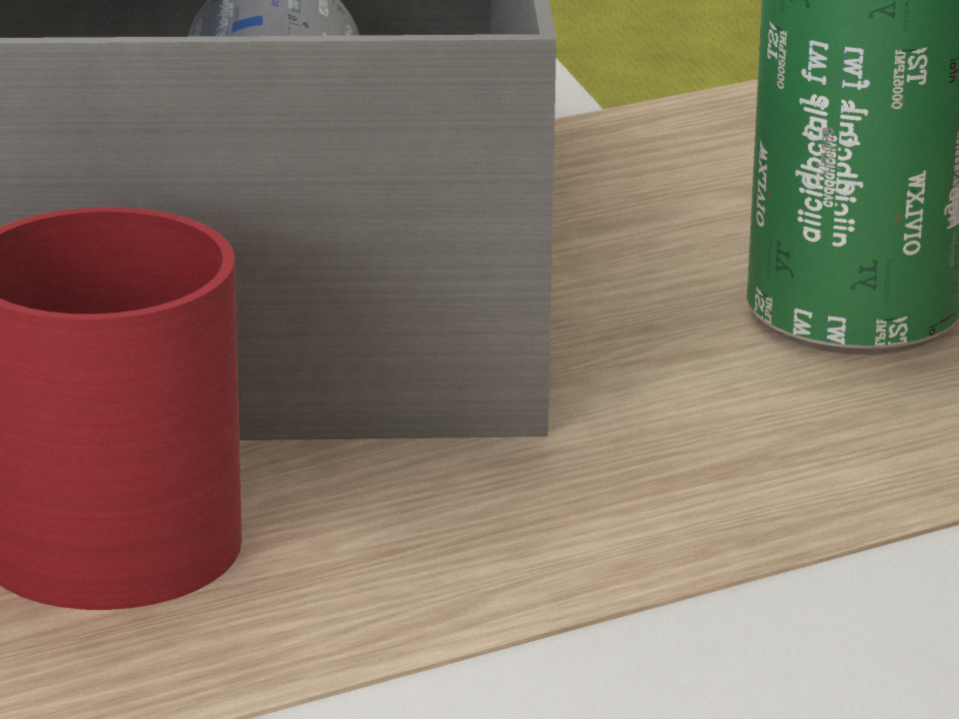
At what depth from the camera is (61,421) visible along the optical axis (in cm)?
81.6

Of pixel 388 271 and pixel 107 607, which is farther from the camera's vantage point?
pixel 388 271

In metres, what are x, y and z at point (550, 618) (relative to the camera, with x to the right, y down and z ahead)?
(0.018, 0.067, 0.838)

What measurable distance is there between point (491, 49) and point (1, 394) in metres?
0.164

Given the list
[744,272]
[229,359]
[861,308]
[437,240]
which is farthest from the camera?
[744,272]

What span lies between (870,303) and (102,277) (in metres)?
0.237

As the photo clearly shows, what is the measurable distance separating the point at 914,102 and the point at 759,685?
210 mm

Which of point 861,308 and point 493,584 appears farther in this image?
point 861,308

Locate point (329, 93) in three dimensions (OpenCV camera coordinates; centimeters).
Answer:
(-4.1, -7.2, 88.1)

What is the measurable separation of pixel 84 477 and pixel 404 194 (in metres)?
0.131

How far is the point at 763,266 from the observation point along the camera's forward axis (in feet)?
3.226

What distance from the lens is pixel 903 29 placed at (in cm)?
93.1

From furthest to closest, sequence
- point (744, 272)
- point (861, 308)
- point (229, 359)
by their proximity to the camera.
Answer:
point (744, 272) > point (861, 308) > point (229, 359)

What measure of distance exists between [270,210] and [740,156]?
0.270 meters

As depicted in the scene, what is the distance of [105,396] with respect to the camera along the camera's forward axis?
0.813 metres

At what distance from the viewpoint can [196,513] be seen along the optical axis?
839mm

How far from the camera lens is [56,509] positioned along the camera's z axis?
82.8cm

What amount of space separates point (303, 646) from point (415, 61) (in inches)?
6.46

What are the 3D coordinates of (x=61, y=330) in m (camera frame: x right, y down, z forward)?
(-0.103, -0.007, 0.805)

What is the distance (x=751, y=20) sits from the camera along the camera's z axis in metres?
3.590

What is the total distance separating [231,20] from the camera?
3.486 feet

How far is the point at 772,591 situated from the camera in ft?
2.802
